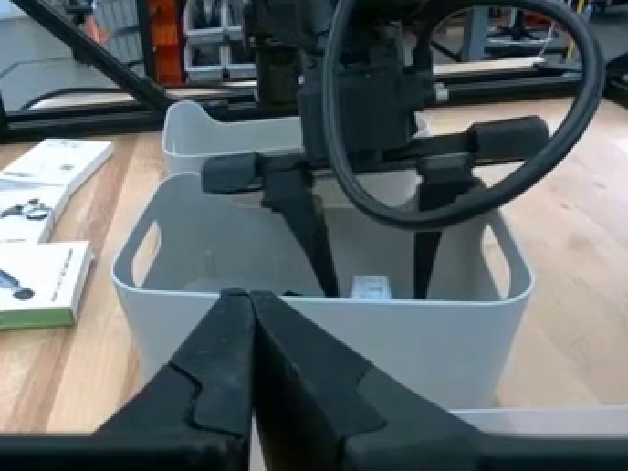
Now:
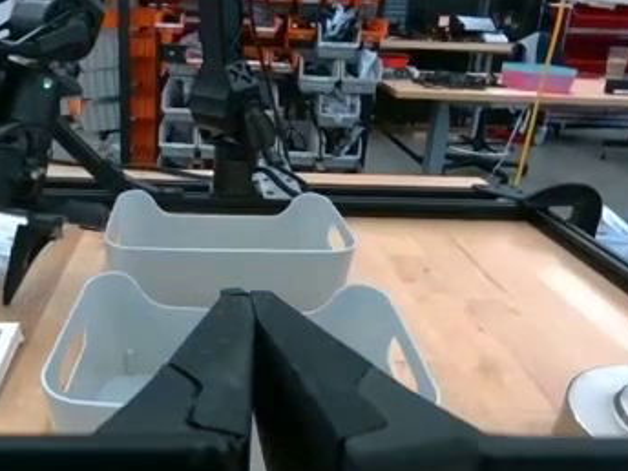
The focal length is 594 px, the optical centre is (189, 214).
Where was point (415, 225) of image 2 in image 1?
[476, 111]
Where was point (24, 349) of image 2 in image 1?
[97, 266]
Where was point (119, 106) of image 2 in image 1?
[139, 36]
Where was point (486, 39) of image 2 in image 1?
out of view
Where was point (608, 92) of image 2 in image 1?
out of view
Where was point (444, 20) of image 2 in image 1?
out of view
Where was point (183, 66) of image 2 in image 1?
out of view
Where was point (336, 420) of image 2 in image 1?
on the gripper
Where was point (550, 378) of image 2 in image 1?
out of view
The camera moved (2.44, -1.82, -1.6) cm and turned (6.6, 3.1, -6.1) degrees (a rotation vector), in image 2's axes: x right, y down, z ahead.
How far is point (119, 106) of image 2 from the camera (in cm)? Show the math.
Same point in image 1: (139, 36)
Lens distortion: small
Without the rotation = (139, 36) rotated by (-6.6, -3.1, 6.1) degrees = (124, 102)
Shift in x = 124 - 119 = 5 px, too small to triangulate
Depth by eye ~ 259.0 cm
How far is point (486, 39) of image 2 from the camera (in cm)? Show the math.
Same point in image 1: out of view, so can't triangulate
Depth by eye ~ 337.3 cm
